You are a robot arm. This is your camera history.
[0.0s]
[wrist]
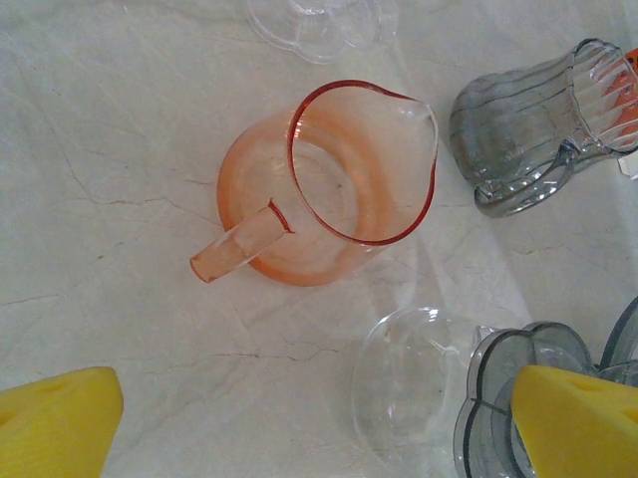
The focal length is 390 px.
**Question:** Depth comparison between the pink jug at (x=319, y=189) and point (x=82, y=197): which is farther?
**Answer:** the pink jug at (x=319, y=189)

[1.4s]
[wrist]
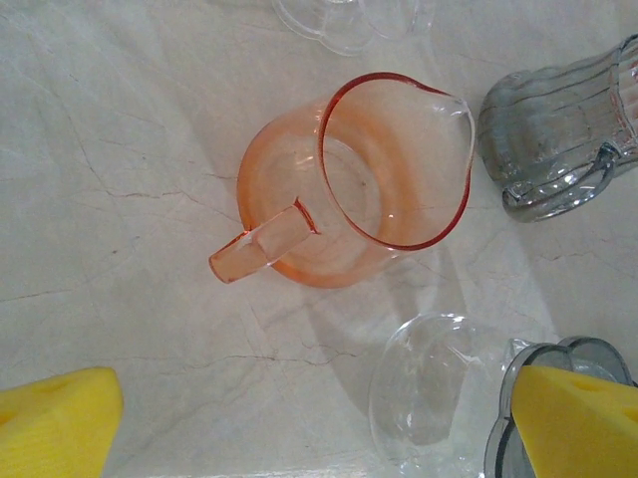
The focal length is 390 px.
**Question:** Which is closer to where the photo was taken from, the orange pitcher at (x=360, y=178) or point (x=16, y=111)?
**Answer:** point (x=16, y=111)

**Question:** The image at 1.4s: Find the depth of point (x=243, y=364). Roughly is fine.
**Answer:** 209 mm

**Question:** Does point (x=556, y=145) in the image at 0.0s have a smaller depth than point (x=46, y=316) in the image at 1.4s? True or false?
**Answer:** false

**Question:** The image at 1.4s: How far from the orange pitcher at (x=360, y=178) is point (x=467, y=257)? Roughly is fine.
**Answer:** 99 mm

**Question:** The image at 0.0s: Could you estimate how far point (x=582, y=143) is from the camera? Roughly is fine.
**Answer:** 233 mm

